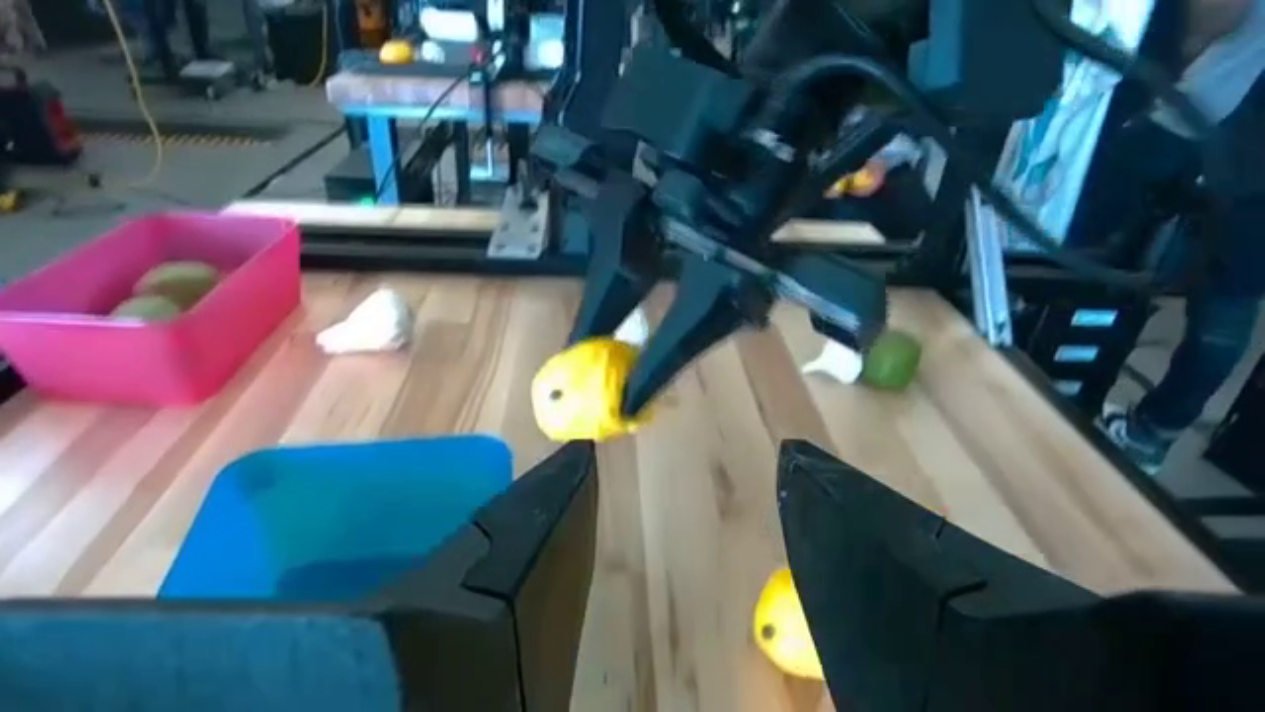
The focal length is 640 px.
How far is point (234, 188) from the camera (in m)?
3.191
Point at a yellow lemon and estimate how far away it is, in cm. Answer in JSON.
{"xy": [582, 376], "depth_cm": 27.1}
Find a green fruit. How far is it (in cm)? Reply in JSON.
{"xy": [894, 356], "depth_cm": 46.4}
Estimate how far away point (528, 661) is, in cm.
6.2
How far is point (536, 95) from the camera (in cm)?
149.4
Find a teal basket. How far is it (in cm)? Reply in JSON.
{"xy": [327, 517], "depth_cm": 30.8}
